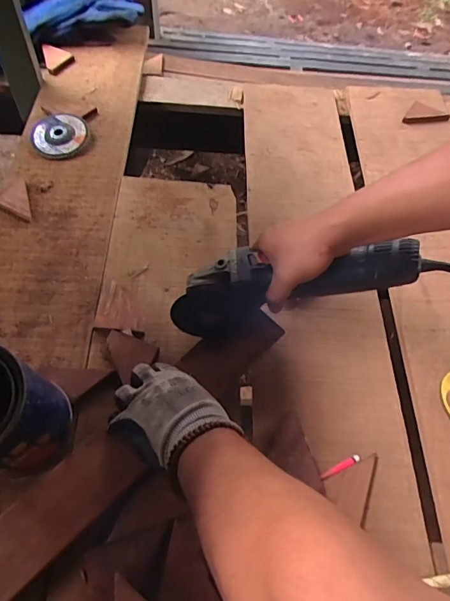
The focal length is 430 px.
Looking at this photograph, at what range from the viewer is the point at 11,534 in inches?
15.52

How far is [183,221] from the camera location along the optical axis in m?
0.652

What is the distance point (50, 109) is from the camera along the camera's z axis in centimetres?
75.7

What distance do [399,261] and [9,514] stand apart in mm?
472

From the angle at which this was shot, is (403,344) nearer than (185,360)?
No

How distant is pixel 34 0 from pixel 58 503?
981mm

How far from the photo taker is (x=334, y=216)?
1.401ft

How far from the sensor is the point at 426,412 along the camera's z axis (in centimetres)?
51.5

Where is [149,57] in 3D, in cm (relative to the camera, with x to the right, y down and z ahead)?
(-18.6, -59.9, 105.2)

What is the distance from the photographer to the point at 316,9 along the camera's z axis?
2.435 metres

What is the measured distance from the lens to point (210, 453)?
0.296 m

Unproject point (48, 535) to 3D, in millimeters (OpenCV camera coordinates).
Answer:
(-167, 221, 402)

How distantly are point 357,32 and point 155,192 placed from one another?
2.301m

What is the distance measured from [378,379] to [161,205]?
15.83 inches

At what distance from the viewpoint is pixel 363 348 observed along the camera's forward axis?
55.9 cm

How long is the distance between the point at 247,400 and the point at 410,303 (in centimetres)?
27.6

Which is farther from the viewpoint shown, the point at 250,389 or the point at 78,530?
the point at 250,389

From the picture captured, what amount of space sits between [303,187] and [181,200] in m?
0.208

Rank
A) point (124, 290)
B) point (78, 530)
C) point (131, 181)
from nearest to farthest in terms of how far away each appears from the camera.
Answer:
point (78, 530) → point (124, 290) → point (131, 181)

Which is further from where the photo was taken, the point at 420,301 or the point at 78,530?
the point at 420,301

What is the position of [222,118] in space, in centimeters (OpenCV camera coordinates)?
(-0.4, -36.4, 85.5)

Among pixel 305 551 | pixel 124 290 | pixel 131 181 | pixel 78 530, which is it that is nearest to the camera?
pixel 305 551

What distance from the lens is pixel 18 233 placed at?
612 mm
